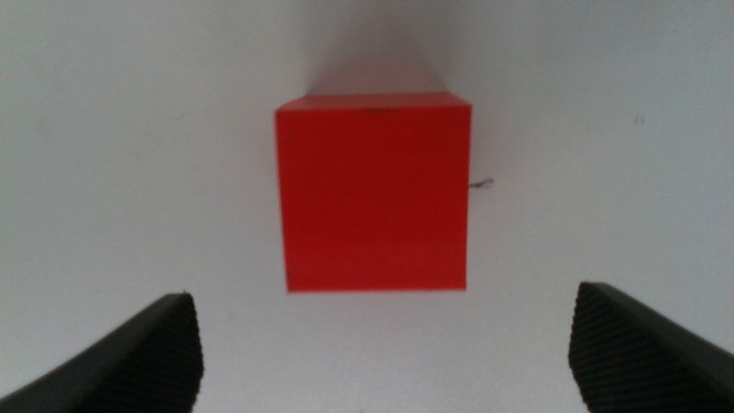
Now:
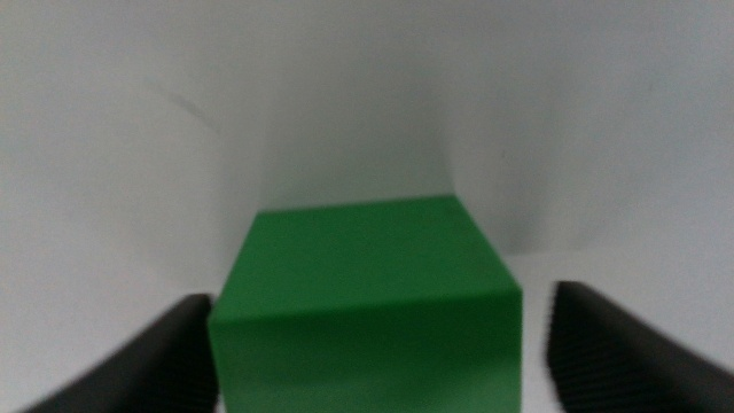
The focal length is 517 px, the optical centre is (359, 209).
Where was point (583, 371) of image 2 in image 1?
on the gripper
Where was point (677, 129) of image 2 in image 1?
out of view
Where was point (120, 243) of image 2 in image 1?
out of view
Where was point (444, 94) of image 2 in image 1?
out of view
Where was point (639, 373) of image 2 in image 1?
on the gripper
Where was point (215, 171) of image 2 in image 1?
out of view
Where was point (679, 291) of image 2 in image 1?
out of view
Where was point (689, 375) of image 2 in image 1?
on the gripper
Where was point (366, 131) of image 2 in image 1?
out of view
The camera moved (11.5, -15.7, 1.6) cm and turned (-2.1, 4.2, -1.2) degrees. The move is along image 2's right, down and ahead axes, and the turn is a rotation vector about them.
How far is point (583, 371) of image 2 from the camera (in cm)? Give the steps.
In image 1: it moves with the camera, so can't triangulate
Depth: about 10.8 cm
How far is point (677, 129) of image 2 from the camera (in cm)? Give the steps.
In image 1: out of view, so can't triangulate
Depth: about 12.7 cm
